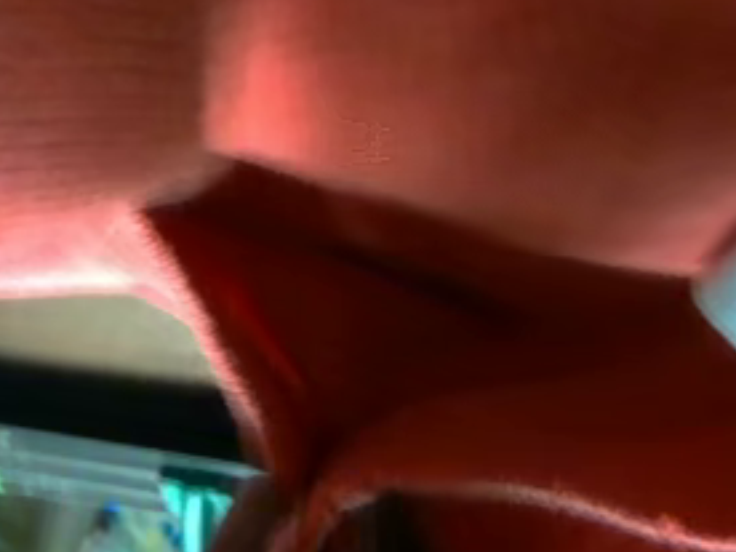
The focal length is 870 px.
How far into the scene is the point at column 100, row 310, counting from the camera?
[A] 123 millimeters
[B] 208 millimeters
B
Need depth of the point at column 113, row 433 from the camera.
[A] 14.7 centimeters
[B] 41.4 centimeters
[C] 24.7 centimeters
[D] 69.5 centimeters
C
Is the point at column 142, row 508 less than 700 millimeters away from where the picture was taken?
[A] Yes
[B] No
A
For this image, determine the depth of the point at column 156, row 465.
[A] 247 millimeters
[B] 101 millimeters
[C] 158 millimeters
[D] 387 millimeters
A
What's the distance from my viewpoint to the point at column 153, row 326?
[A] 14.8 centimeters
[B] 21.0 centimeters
B
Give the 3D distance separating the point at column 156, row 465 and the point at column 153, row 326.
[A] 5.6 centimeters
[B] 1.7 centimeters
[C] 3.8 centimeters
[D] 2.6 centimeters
A
